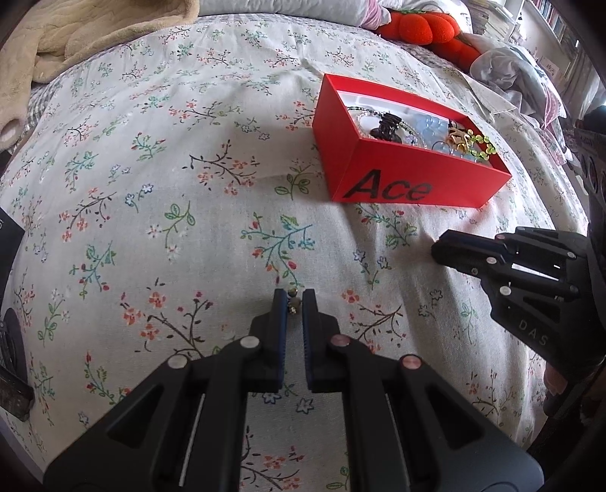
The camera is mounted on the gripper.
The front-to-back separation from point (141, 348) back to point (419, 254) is 0.050 meters.
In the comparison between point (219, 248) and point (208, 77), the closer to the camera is point (219, 248).
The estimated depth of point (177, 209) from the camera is 0.142 meters.
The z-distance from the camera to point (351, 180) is 0.142 meters.
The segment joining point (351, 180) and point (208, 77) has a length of 0.267 meters.
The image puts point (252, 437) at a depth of 0.085 meters.
